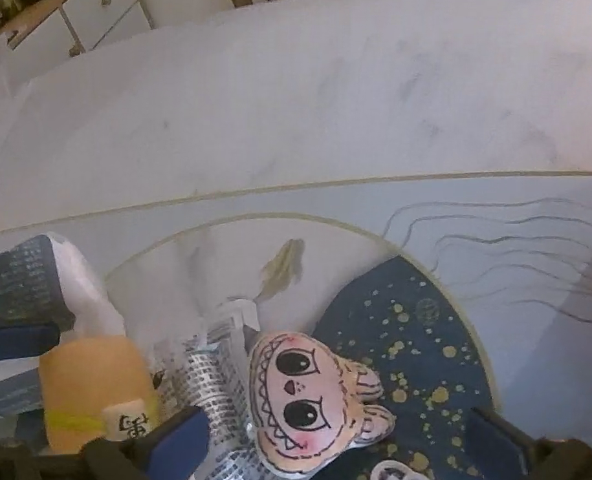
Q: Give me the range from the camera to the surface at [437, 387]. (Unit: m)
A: 0.183 meters
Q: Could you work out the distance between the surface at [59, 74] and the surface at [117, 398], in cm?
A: 52.3 centimeters
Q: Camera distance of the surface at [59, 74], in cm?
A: 53.8 centimeters
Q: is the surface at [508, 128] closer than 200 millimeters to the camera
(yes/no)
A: no
